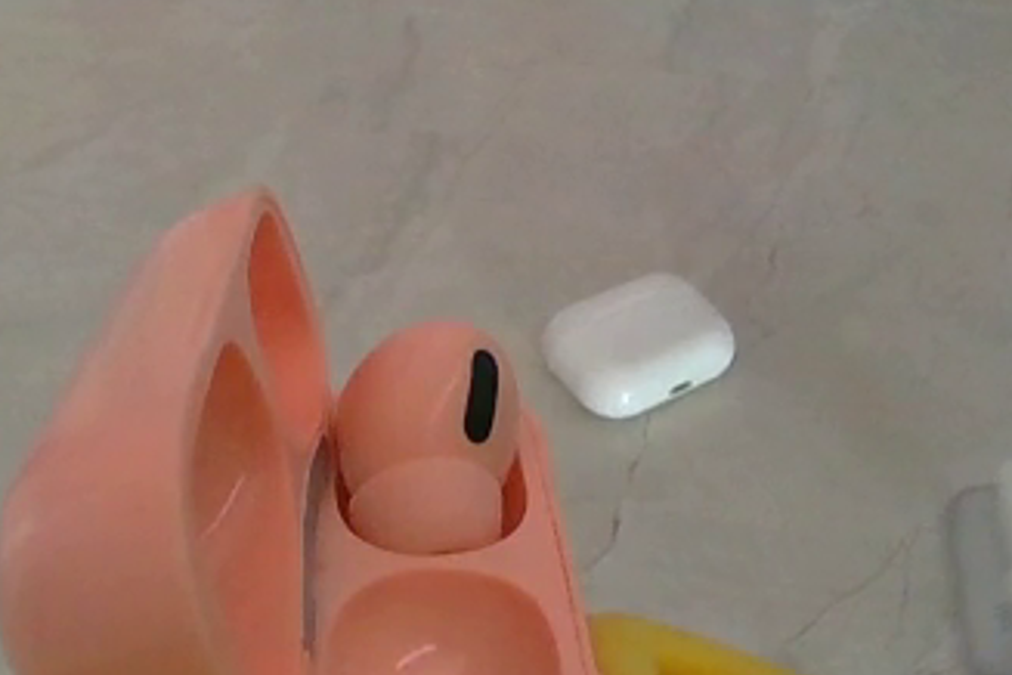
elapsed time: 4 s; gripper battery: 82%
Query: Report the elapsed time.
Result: 4 s
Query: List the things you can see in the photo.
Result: There is an open earbud case with an earbud in it, a smaller closed case, part of a yellow object, and a partly visible pale object at the right edge, all on a marbled surface.
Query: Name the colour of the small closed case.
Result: The small closed case is white.
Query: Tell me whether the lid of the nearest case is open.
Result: Yes, the lid of the nearest case is open.
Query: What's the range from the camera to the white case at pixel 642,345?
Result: 15.4 inches
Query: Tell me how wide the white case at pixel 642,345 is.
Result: 2.3 inches
